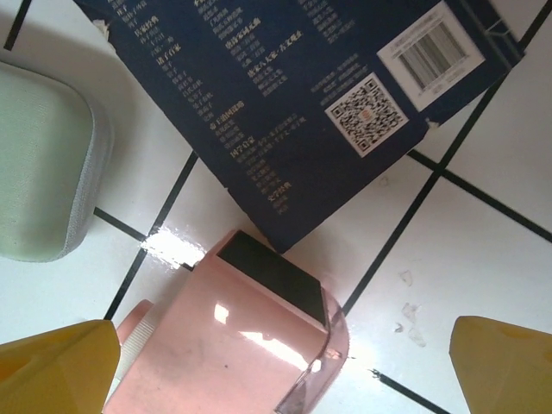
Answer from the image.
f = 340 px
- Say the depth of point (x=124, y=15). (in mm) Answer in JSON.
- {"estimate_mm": 142}
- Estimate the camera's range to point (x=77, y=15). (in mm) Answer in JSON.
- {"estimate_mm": 151}
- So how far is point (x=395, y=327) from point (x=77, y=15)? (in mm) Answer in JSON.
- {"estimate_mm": 207}
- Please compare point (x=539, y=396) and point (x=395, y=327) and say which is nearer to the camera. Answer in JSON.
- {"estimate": "point (x=539, y=396)"}
